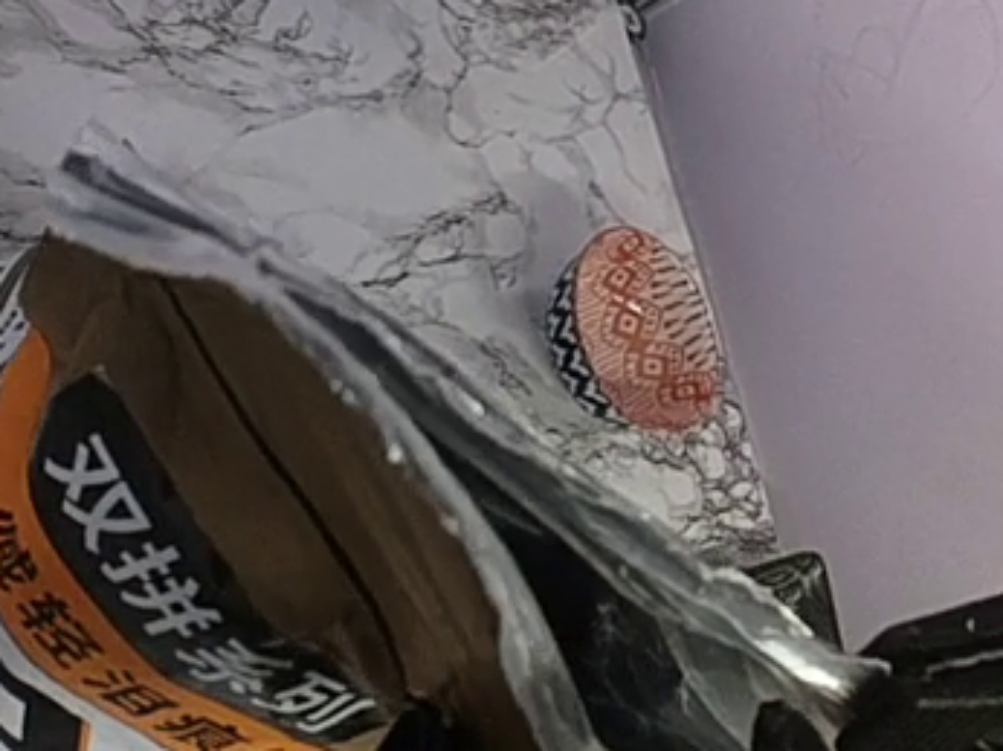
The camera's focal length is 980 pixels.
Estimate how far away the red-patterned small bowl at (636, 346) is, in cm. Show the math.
Physical size ≈ 11.3 cm
Edge pixels: (603, 234), (658, 426)
Apparent size = √((658 - 603)² + (426 - 234)²) = 200 px
Depth = focal length × physical size / apparent size = 980 × 11.3 / 200 = 55.4 cm
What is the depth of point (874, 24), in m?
0.68
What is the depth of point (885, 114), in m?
0.68
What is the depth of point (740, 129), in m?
0.75
